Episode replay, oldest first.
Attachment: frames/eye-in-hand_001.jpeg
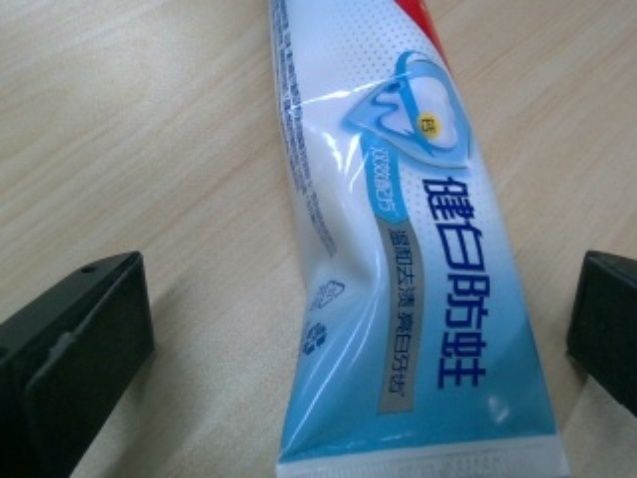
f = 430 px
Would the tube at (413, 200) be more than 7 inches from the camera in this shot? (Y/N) N
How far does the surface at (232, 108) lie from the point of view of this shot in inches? 5.3
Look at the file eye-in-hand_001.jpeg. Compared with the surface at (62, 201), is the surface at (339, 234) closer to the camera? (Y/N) Y
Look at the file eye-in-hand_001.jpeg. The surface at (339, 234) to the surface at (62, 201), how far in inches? 3.2
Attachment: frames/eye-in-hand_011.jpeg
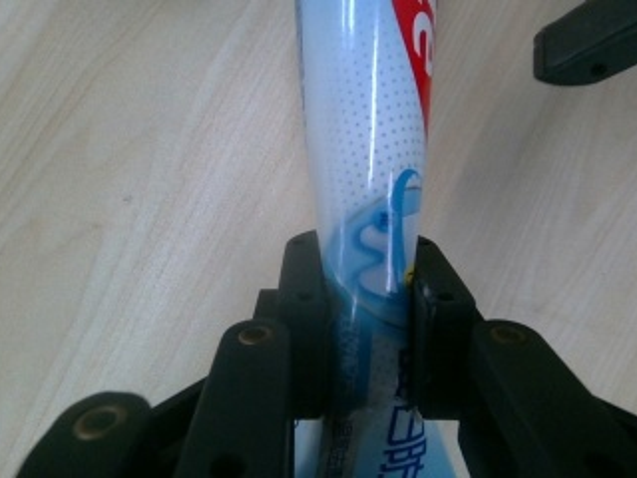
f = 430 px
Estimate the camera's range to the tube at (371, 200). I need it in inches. 3.2
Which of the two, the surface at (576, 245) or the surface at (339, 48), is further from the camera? surface at (576, 245)
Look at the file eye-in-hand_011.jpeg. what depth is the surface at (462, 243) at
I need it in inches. 7.0
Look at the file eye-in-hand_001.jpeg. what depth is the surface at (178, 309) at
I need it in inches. 4.2
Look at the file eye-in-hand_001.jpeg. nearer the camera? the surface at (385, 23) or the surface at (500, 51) surface at (385, 23)
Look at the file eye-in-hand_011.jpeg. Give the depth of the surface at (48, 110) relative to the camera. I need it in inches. 6.4
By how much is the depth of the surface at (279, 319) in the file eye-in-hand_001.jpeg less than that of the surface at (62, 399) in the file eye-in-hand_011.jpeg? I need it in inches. 2.3
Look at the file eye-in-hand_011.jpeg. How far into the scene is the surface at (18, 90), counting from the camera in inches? 6.4
